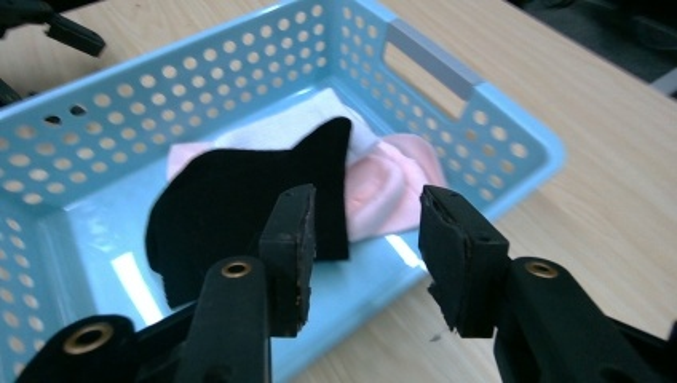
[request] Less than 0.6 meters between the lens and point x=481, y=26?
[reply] yep
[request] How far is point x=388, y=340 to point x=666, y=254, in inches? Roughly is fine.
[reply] 8 inches
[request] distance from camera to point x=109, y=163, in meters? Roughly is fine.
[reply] 0.25 meters
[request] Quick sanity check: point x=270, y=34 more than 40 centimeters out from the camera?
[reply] nope
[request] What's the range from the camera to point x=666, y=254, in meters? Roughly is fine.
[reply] 0.24 meters
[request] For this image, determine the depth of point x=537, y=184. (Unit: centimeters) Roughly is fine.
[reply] 17 centimeters
